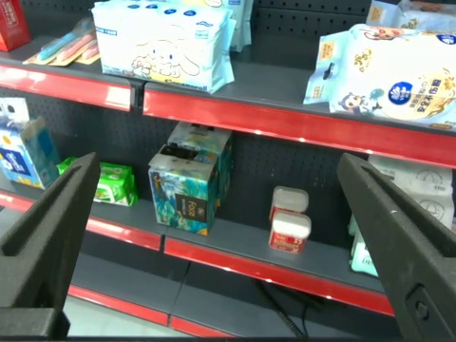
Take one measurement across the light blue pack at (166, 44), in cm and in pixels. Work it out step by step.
True size ≈ 20.4 cm
Edge pixels: (97, 36), (228, 52)
Apparent size = √((228 - 97)² + (52 - 36)²) = 132 px
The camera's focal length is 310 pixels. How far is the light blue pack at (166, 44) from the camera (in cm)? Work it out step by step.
Depth = focal length · true size / apparent size = 310 · 20.4 / 132 = 47.9 cm
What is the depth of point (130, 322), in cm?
108.9
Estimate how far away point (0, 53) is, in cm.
57.5
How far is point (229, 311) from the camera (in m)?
0.972
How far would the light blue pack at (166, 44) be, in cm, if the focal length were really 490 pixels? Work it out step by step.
Depth = focal length · true size / apparent size = 490 · 20.4 / 132 = 75.7 cm
